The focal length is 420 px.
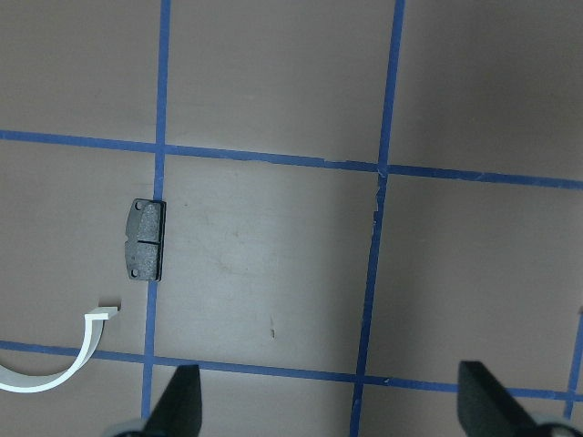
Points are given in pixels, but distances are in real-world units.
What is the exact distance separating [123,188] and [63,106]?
107 mm

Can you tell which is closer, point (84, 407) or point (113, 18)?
point (113, 18)

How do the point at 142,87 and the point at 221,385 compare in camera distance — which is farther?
the point at 221,385

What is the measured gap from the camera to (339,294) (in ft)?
1.548

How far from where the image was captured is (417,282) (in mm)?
469

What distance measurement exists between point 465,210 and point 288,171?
0.647 feet

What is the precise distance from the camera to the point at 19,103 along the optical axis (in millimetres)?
453

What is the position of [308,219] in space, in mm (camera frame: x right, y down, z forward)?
(16, 0, 462)

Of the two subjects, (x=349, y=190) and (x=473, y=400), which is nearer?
(x=473, y=400)

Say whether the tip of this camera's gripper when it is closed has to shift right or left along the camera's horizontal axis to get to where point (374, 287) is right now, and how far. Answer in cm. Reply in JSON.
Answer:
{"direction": "right", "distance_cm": 7.8}

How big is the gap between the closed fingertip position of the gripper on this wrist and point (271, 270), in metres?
0.312

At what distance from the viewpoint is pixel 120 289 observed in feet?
1.559

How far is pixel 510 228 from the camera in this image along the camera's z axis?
460 mm

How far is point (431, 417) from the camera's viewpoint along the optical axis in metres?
0.487

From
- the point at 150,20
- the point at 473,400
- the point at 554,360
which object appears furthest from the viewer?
the point at 554,360

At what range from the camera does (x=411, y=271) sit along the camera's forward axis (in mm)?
468

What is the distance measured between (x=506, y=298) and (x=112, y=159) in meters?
0.460

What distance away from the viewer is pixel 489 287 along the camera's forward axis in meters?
0.468

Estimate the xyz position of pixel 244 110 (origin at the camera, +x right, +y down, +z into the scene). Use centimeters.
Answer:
(-5.3, -11.7, 45.0)

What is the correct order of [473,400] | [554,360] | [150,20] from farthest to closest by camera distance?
[554,360] → [150,20] → [473,400]

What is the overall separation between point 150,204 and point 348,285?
0.765ft

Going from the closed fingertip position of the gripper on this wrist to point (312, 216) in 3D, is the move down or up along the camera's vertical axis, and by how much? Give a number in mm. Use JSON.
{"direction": "up", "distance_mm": 62}

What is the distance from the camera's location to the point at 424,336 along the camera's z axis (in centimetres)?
47.6

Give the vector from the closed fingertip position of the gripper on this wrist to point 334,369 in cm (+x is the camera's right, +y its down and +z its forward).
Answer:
(3.4, 11.3, 32.2)

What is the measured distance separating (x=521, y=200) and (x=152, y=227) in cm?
40.0

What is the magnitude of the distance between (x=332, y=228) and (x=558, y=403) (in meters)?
0.331

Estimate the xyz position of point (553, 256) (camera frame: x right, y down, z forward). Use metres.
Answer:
(0.285, 0.040, 0.463)
